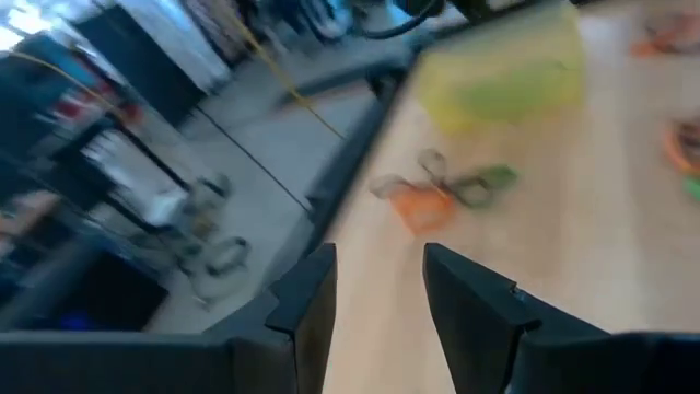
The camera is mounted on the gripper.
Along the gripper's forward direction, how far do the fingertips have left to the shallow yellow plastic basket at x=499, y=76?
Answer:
about 12.8 inches
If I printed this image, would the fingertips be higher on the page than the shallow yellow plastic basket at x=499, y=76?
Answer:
no
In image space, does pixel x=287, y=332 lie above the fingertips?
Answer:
no
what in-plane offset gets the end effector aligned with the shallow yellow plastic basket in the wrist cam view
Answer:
right 6.1 inches / up 2.0 inches
